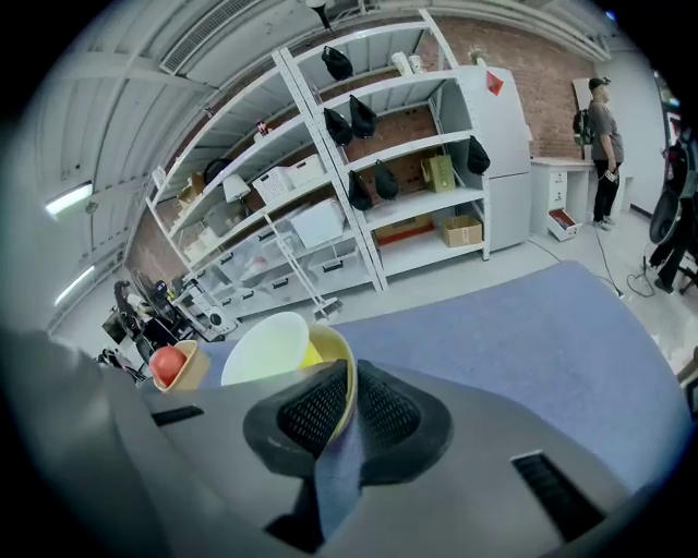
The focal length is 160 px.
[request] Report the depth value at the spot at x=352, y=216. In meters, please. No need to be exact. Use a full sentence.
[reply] Relative to the camera, the spot at x=352, y=216 sits at a depth of 1.09 m.
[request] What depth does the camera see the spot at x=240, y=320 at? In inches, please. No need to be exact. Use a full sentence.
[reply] The camera is separated from the spot at x=240, y=320 by 80 in.
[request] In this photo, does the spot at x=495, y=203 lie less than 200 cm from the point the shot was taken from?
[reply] yes
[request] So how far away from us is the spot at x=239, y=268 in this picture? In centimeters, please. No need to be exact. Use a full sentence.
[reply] Seen from the camera, the spot at x=239, y=268 lies at a depth of 128 cm.
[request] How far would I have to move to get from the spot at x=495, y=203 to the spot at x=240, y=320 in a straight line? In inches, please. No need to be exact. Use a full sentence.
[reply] The direct distance between the spot at x=495, y=203 and the spot at x=240, y=320 works out to 122 in.
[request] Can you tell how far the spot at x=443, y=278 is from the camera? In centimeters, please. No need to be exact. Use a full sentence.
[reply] Seen from the camera, the spot at x=443, y=278 lies at a depth of 124 cm.
